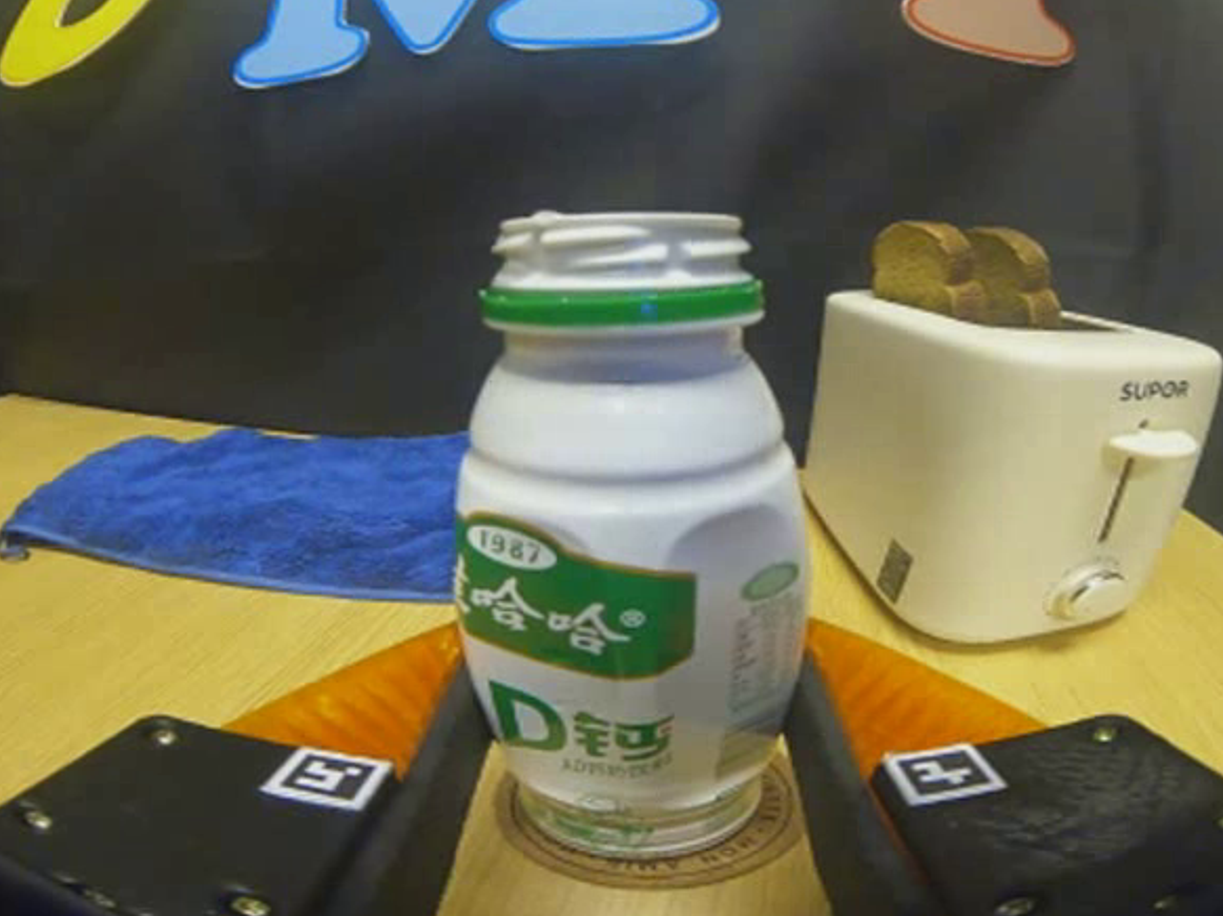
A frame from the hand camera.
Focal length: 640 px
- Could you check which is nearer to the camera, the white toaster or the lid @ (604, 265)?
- The lid.
